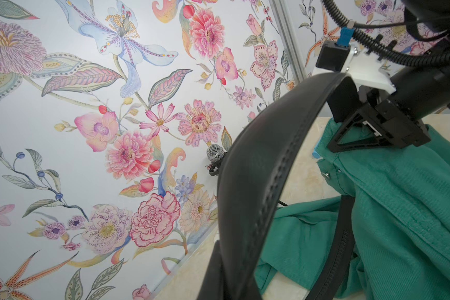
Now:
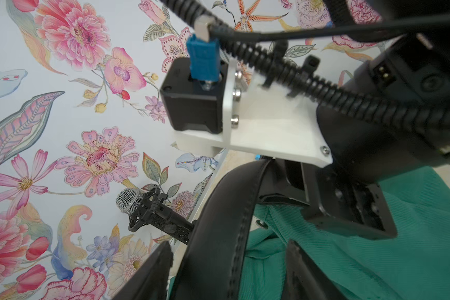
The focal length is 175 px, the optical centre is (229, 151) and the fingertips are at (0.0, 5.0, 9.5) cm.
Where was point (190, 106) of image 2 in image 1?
[334, 53]
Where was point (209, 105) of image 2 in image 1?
[343, 52]
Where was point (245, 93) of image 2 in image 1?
[359, 57]
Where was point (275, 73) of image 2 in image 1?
[373, 47]
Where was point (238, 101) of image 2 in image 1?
[356, 59]
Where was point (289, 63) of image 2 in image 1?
[381, 44]
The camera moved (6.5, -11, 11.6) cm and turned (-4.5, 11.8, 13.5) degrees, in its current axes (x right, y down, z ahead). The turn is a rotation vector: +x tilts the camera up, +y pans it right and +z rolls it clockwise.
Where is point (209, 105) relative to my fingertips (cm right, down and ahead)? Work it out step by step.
Same point in image 1: (343, 52)
Lens distortion: small, but non-square pixels can throw off triangulation
Depth ~ 7.9 cm
Right of the camera = (x - centre x) * depth / focal length = (209 - 229) * 7.9 / 175 = -0.9 cm
Down from the camera = (y - centre y) * depth / focal length = (105 - 151) * 7.9 / 175 = -2.1 cm
Offset = (right, down, depth) - fingertips = (-0.9, -2.1, 7.9) - (0.0, 5.0, 9.5) = (-0.9, -7.1, -1.6) cm
Between the fingers? no
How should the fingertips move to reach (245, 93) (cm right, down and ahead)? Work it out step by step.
Same point in image 1: (359, 57)
Lens distortion: small, but non-square pixels can throw off triangulation
Depth ~ 9.2 cm
Right of the camera ~ 0.9 cm
Down from the camera ~ -2.9 cm
Offset = (right, down, depth) - fingertips = (0.9, -2.9, 9.2) - (0.0, 5.0, 9.5) = (0.9, -7.9, -0.3) cm
Between the fingers? no
